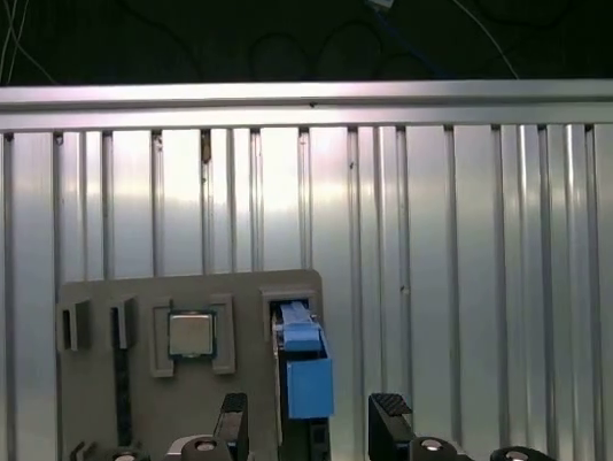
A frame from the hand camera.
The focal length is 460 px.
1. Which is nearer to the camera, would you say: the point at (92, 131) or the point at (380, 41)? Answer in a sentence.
Looking at the point at (92, 131) and the point at (380, 41), what sits nearer the lens is the point at (92, 131).
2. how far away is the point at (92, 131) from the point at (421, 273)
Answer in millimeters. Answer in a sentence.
The distance separating the point at (421, 273) and the point at (92, 131) is roughly 292 millimetres.
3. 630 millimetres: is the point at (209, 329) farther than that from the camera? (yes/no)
no
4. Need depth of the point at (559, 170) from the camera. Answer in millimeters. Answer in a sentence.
The point at (559, 170) has a depth from the camera of 388 millimetres.
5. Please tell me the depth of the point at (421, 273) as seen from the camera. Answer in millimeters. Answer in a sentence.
In camera coordinates, the point at (421, 273) has a depth of 376 millimetres.
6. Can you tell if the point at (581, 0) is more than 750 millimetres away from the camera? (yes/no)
yes
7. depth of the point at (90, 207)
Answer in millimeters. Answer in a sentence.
The z-distance from the camera to the point at (90, 207) is 356 millimetres.
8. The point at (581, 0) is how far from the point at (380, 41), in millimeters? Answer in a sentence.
Between the point at (380, 41) and the point at (581, 0), the distance is 576 millimetres.
